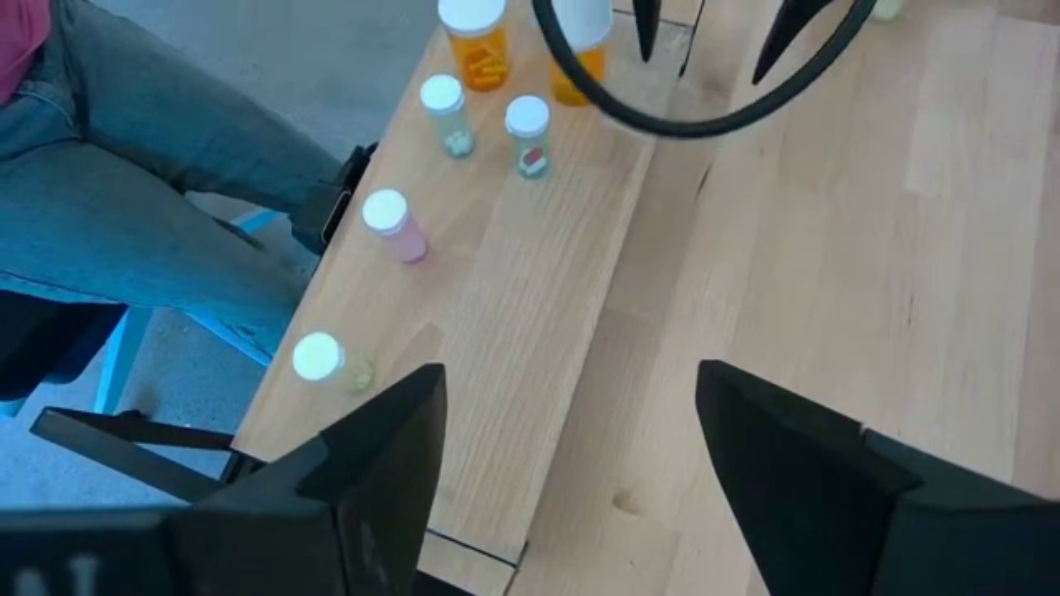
Should the camera pan left to bring the white cap at (318, 356) to the centre of the shot?

Yes

If this picture were projected onto a screen, which side would the white cap at (318, 356) be on for the audience in front: right or left?

Left

